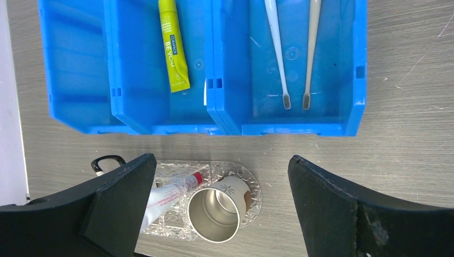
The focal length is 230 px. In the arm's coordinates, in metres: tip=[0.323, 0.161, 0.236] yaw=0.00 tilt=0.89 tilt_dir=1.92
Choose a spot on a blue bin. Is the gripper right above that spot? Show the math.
Blue bin: at (244, 93)
Spot straight below the gripper: (277, 136)
Gap right in the picture ≈ -0.041 m
Gap up in the picture ≈ 0.063 m
Picture right, in the arm's axes = (cos(yaw), sin(yaw)) = (cos(0.00), sin(0.00)) = (1.000, 0.000)
Picture up, in the arm's axes = (-sin(yaw), cos(yaw)) = (0.000, 1.000)
Move = gap right × picture right + gap up × picture up = -0.041 × (1.000, 0.000) + 0.063 × (0.000, 1.000) = (-0.041, 0.063) m
New position = tip + move = (0.323, 0.161) + (-0.041, 0.063) = (0.282, 0.224) m
Length of the move = √((-0.041)² + 0.063²) = 0.075 m
Lined up (within 0.02 m)? 0.075 ≥ 0.02, so no
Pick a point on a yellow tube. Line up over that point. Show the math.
Yellow tube: at (177, 66)
Spot straight below the gripper: (277, 136)
Gap right in the picture ≈ -0.159 m
Gap up in the picture ≈ 0.113 m
Picture right, in the arm's axes = (cos(yaw), sin(yaw)) = (cos(0.00), sin(0.00)) = (1.000, 0.000)
Picture up, in the arm's axes = (-sin(yaw), cos(yaw)) = (0.000, 1.000)
Move = gap right × picture right + gap up × picture up = -0.159 × (1.000, 0.000) + 0.113 × (0.000, 1.000) = (-0.159, 0.113) m
New position = tip + move = (0.323, 0.161) + (-0.159, 0.113) = (0.164, 0.274) m
Length of the move = √((-0.159)² + 0.113²) = 0.195 m
Lined up already (within 0.02 m)? 0.195 ≥ 0.02, so no
